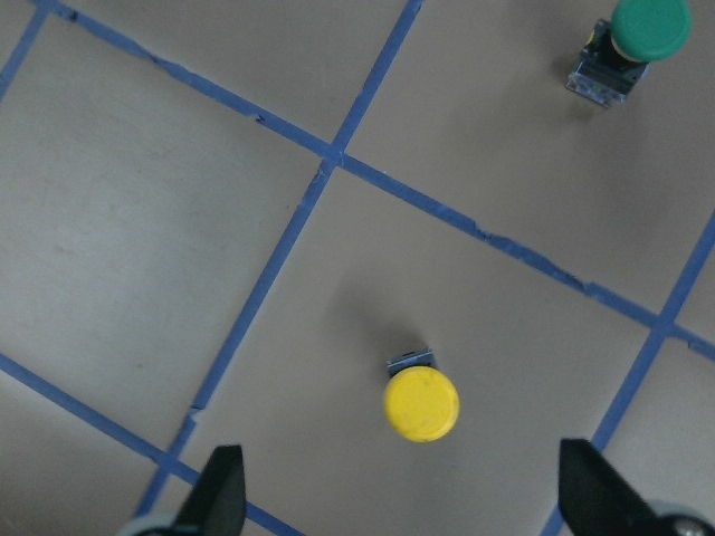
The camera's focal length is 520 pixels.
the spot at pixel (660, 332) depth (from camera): 32.8 cm
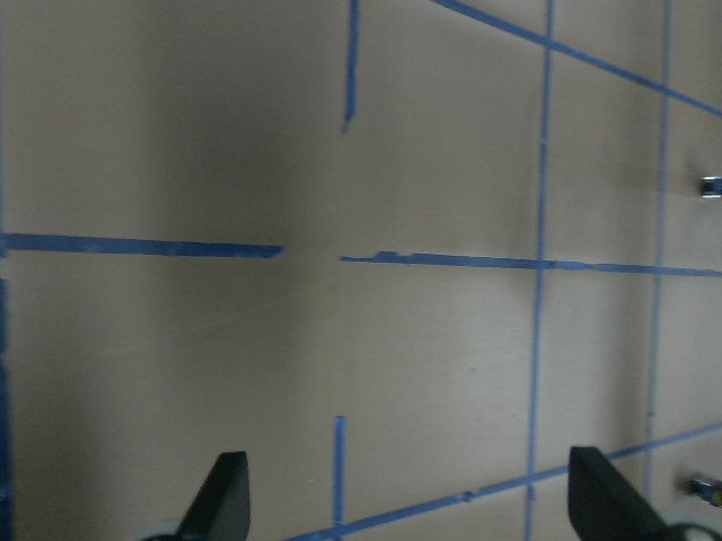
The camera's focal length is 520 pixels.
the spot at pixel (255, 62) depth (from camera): 39.1 cm
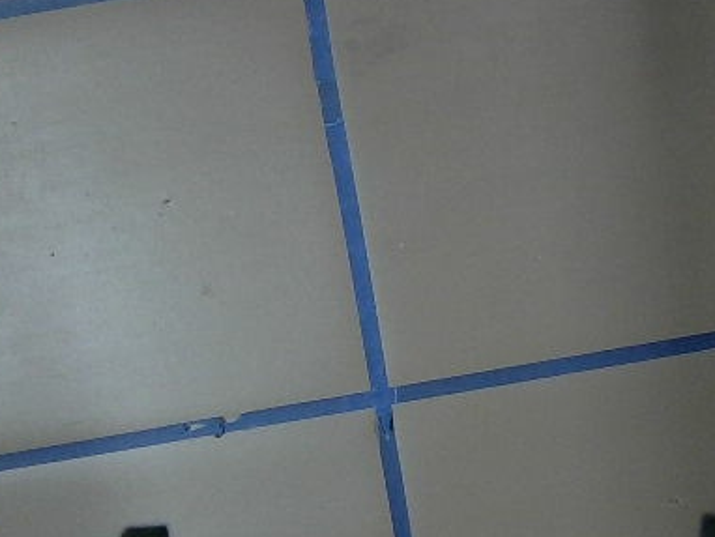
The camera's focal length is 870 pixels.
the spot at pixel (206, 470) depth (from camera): 50.2 cm
